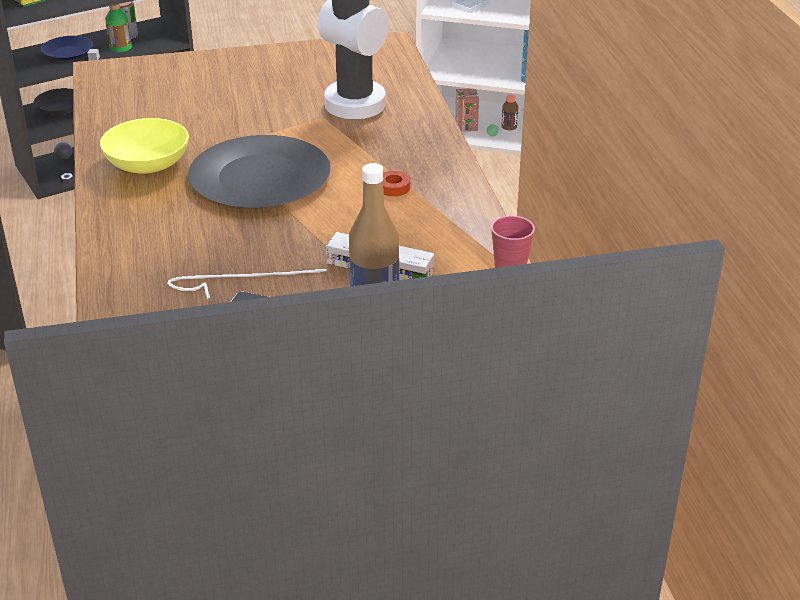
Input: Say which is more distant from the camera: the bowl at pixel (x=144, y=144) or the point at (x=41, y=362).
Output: bowl at pixel (x=144, y=144)
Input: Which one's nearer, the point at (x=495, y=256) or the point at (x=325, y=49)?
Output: point at (x=495, y=256)
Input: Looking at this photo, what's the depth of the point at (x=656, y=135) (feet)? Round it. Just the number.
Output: 7
